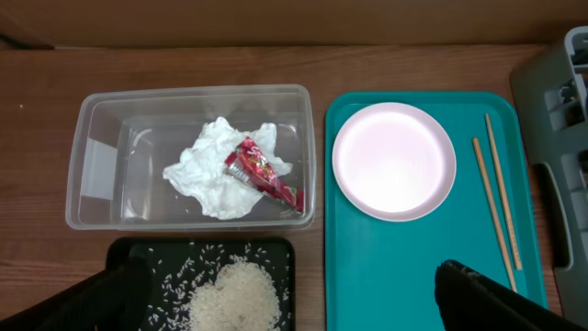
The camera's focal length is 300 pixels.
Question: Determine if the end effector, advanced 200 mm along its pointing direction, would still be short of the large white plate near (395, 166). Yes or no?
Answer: Yes

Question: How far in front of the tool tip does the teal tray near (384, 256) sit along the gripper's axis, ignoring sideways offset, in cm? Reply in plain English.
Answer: Along where the gripper points, the separation between its tips and the teal tray near (384, 256) is 26.9 cm.

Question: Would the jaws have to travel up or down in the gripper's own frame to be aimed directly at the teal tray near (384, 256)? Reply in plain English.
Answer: For pointing at the teal tray near (384, 256), the required vertical shift in the gripper's own frame is down.

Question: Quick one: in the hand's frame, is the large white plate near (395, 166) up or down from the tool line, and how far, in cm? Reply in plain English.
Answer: The gripper's vertical error to the large white plate near (395, 166), expressed in its own frame, is 13.6 cm down.

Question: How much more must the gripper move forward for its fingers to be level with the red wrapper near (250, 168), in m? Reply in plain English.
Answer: In the gripper's forward direction, the gap from the tips to the red wrapper near (250, 168) measures 0.311 m.

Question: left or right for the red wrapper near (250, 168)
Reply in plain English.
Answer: To reach the red wrapper near (250, 168), the hand has to go left.

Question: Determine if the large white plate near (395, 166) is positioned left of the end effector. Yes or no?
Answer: No

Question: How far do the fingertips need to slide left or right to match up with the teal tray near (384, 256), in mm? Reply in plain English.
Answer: I need to move sideways to line up with the teal tray near (384, 256), and the move is 133 mm right.

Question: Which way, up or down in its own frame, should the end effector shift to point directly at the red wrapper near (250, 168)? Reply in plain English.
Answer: To aim directly at the red wrapper near (250, 168), the end effector must shift, in its own frame, down.

